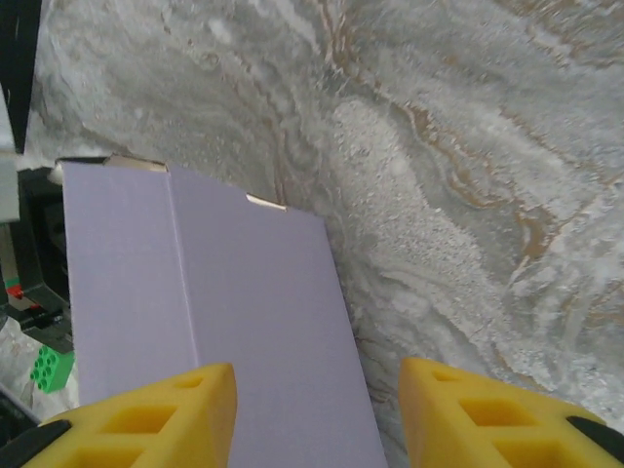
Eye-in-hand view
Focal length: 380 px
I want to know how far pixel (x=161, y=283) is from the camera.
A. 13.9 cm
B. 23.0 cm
A
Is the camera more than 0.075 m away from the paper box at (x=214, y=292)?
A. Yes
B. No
A
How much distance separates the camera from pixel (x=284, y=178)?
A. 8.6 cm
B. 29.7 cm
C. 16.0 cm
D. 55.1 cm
B
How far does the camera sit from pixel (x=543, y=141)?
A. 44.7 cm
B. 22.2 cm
B
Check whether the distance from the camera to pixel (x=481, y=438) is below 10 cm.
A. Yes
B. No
A
